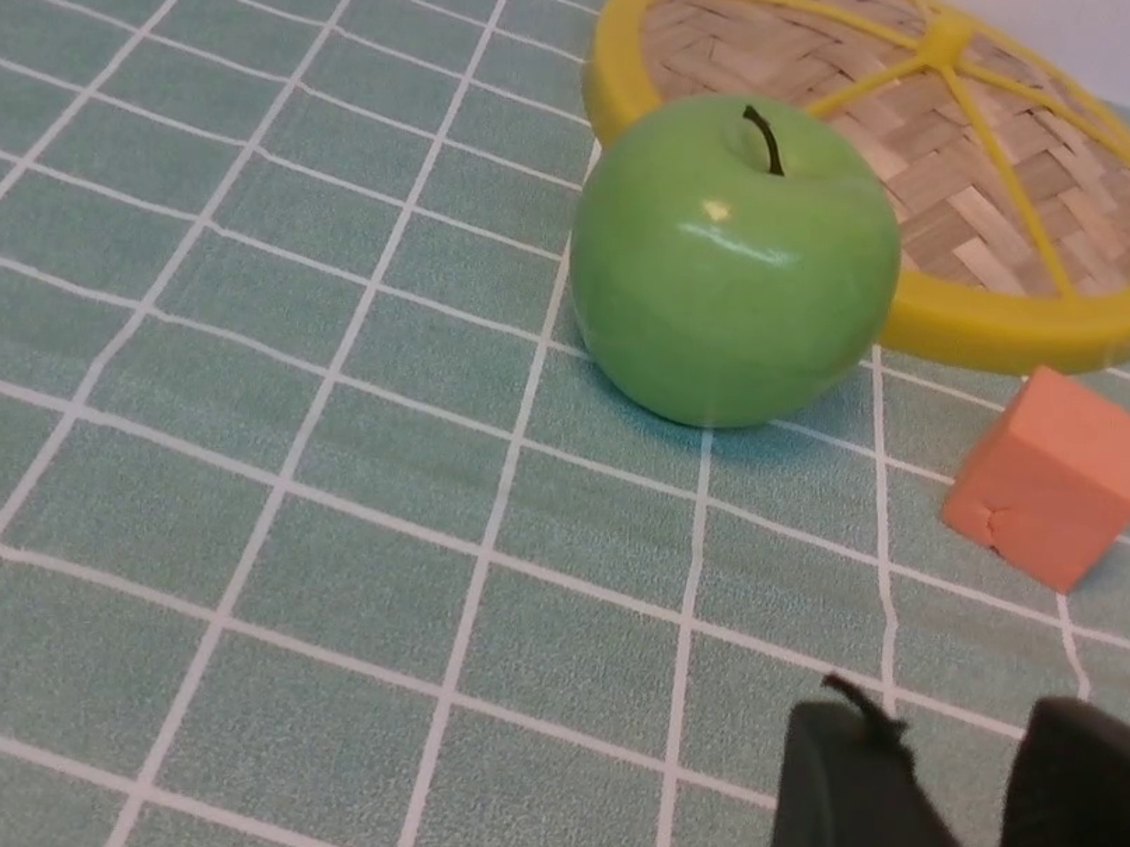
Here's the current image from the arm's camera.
**Which object has less sideways clearance from the picture's right border, the yellow-rimmed woven bamboo lid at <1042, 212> or the green apple?**
The yellow-rimmed woven bamboo lid.

**Pulling the green apple toward the side edge of the photo it's farthest from: left or right?**
Left.

**A scanner reads this picture one horizontal line at a time, beginning with the top line. Which of the matte orange cube at <1048, 494> or the green apple does it reach first?**
The green apple.

